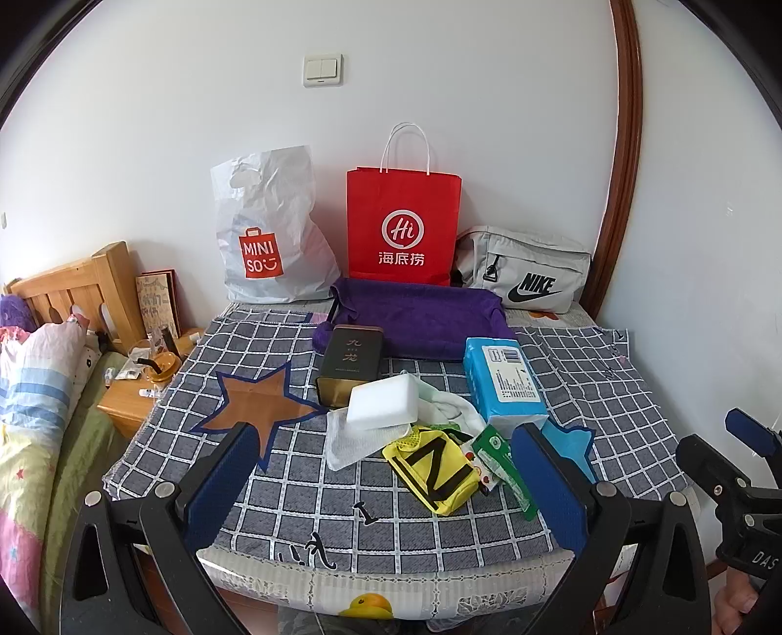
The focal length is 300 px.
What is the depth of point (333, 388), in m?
0.387
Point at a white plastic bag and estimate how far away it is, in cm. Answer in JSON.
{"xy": [278, 256], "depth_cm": 52.9}
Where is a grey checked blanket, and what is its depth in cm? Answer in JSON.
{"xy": [354, 519], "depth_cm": 28.2}
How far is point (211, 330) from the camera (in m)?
0.525
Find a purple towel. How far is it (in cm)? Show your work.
Pixel: (424, 320)
Opposite edges: (334, 315), (507, 326)
Size in pixels = √((507 - 334)² + (326 - 315)²) = 173 px
True size ≈ 33.9 cm
Distance = focal length · true size / size in pixels = 300 · 33.9 / 173 = 58.8 cm
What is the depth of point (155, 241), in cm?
67.2
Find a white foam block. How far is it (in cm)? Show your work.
Pixel: (384, 402)
Opposite edges: (378, 380), (385, 426)
Size in pixels = √((385 - 378)² + (426 - 380)²) = 47 px
True size ≈ 5.4 cm
Distance = focal length · true size / size in pixels = 300 · 5.4 / 47 = 34.5 cm
